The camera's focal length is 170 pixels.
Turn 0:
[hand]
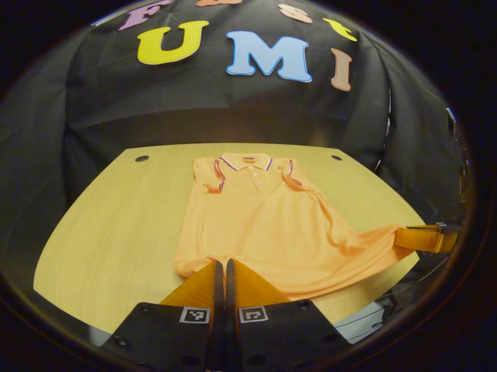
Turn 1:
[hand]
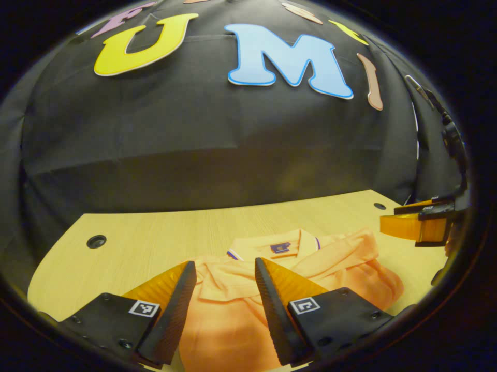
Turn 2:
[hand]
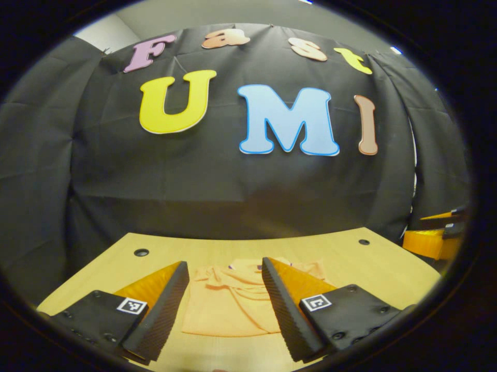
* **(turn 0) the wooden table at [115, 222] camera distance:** 27.4 cm
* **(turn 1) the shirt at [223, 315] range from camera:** 15.0 cm
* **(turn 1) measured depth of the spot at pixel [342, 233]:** 33.5 cm
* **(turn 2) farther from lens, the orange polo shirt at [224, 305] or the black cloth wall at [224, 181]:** The black cloth wall
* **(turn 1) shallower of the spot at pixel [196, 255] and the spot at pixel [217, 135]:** The spot at pixel [196, 255]
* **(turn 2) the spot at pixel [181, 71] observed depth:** 54.9 cm
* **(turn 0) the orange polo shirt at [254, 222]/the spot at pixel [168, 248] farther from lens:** The orange polo shirt at [254, 222]
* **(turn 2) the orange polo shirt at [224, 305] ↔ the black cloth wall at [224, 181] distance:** 44.6 cm
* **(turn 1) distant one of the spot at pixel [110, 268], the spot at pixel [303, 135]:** The spot at pixel [303, 135]
